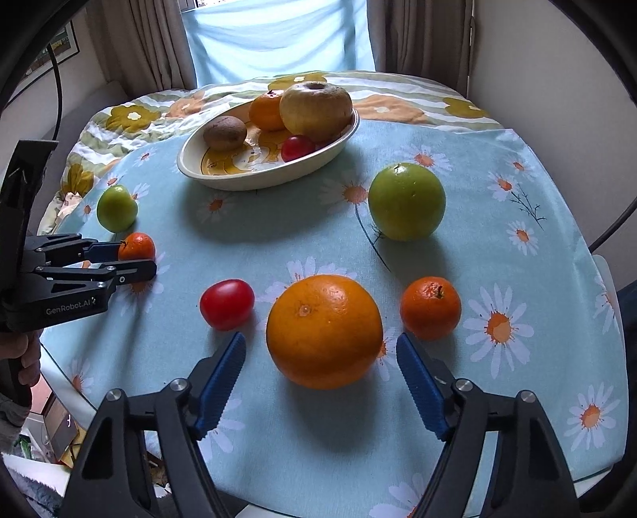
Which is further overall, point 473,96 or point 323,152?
point 473,96

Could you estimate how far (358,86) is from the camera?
0.747 metres

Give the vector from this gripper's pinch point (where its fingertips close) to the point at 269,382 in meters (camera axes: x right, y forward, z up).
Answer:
(-0.030, 0.000, -0.027)

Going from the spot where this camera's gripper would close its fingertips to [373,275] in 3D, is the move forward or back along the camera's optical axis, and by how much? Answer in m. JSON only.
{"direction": "forward", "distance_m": 0.029}

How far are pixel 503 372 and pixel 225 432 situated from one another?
0.577ft

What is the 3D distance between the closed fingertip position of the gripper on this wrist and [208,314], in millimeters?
67

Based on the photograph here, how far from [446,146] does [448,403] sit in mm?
280

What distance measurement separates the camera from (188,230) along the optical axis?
0.197 meters

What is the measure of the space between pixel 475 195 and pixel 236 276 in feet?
0.727

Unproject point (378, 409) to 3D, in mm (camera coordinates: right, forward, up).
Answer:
(32, 117, -75)

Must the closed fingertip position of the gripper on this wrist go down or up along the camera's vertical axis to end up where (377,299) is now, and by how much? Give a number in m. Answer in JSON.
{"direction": "up", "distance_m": 0.019}

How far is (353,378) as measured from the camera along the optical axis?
0.338 ft

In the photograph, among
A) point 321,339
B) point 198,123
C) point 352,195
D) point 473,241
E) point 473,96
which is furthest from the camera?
point 473,96

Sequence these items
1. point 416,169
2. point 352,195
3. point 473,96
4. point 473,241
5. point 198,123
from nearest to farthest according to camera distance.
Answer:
1. point 416,169
2. point 473,241
3. point 352,195
4. point 198,123
5. point 473,96

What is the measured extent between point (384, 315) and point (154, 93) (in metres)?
1.677

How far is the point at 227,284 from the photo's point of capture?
0.139 meters

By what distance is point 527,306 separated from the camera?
0.435 ft

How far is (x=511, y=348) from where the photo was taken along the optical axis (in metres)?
0.121

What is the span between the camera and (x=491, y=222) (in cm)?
17.3

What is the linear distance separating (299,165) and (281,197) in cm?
3.6

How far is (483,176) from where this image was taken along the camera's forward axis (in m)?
0.205

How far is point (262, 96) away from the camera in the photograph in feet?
0.732

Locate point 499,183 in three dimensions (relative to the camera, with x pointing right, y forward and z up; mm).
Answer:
(196, 199, 97)

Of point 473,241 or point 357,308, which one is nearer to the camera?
point 357,308

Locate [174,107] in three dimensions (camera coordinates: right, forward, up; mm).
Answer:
(-752, 880, 852)

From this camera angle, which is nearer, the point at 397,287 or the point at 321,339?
the point at 321,339

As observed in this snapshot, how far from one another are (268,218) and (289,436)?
158 millimetres
